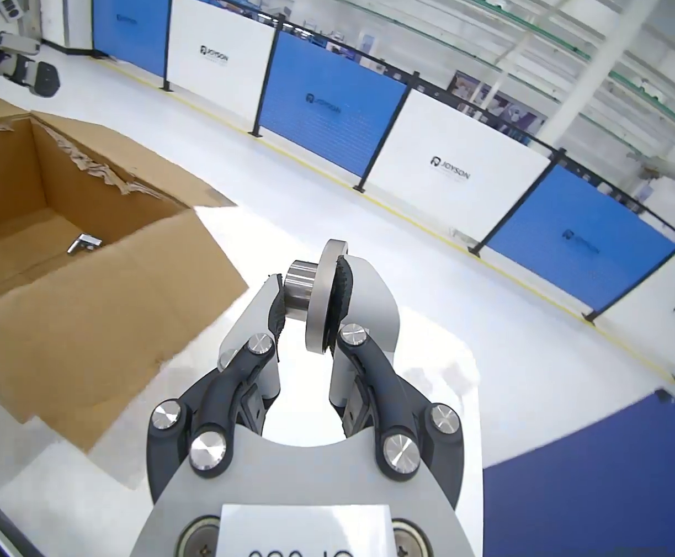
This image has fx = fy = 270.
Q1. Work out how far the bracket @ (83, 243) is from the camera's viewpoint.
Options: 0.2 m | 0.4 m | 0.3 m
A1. 0.4 m

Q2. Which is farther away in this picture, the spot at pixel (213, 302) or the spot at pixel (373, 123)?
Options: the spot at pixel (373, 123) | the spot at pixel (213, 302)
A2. the spot at pixel (373, 123)

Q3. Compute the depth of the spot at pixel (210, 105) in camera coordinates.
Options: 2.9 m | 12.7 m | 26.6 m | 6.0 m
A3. 2.9 m

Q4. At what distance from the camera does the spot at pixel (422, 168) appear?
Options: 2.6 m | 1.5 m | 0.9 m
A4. 2.6 m

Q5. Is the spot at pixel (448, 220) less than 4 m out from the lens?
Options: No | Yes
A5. Yes

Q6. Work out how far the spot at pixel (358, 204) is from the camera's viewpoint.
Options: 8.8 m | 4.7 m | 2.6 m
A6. 2.6 m

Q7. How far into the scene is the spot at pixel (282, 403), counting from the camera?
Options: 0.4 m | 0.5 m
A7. 0.4 m

